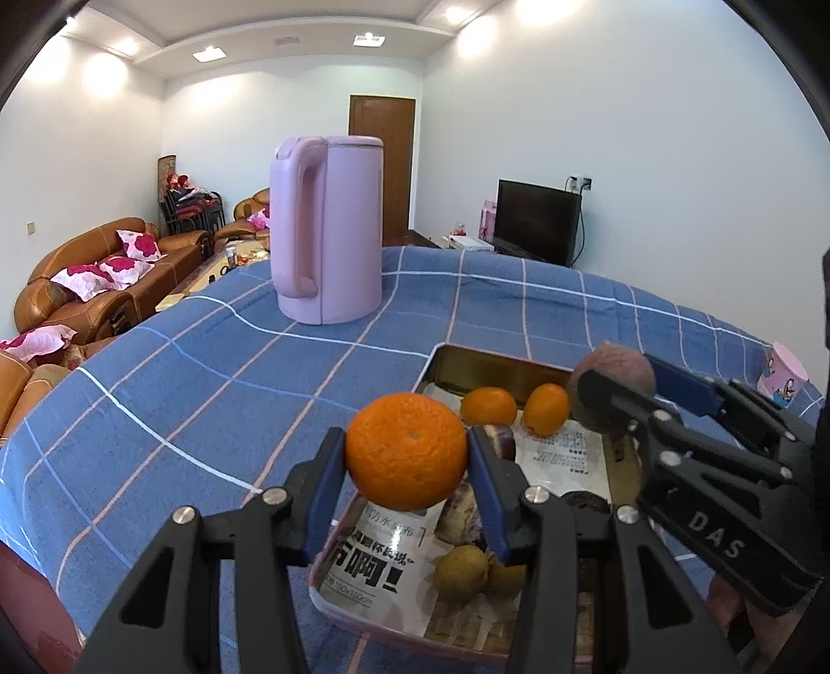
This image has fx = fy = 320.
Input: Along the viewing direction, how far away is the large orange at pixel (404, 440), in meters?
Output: 0.101
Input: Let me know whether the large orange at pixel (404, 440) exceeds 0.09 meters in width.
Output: no
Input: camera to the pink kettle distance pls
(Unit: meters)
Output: 0.276
